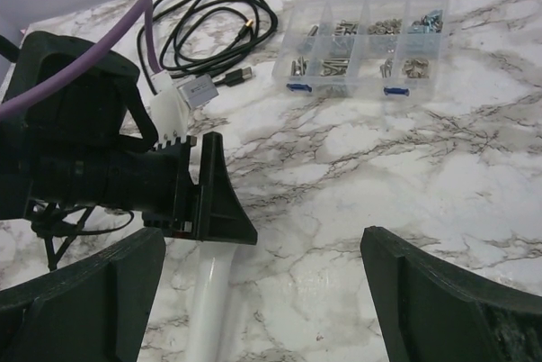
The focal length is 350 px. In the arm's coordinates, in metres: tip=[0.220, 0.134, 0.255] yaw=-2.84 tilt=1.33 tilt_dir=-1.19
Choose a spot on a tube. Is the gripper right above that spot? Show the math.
Tube: pixel (211, 289)
Where the gripper would land: (347, 306)
Offset right in the image ~ -0.132 m
Offset up in the image ~ 0.019 m
Image right, in the arm's axes = (cos(yaw), sin(yaw)) = (cos(-2.84), sin(-2.84)) = (-0.955, -0.297)
Image up, in the arm's axes = (-sin(yaw), cos(yaw)) = (0.297, -0.955)
Move = offset right * image right + offset up * image up = -0.132 * (-0.955, -0.297) + 0.019 * (0.297, -0.955) = (0.132, 0.021) m
New position = tip + move = (0.220, 0.134) + (0.132, 0.021) = (0.352, 0.155) m
Distance to move = sqrt(0.132**2 + 0.021**2) = 0.134 m
Lined up (within 0.02 m)? 0.134 >= 0.02, so no
